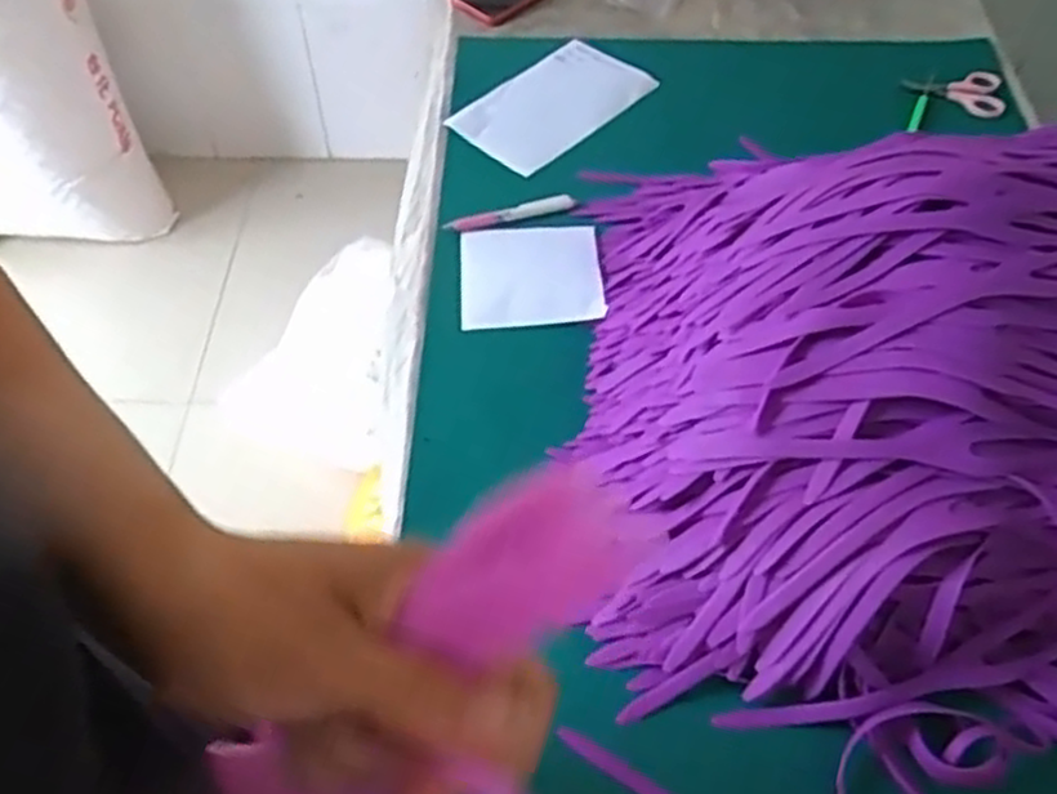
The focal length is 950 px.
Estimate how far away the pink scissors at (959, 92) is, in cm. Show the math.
Opposite edges: (905, 88), (1000, 76)
Physical size across the view ≈ 10.8 cm
Size in pixels = sqrt((1000 - 905)^2 + (88 - 76)^2) = 96 px
Depth = focal length * physical size / size in pixels = 950 * 10.8 / 96 = 106.9 cm
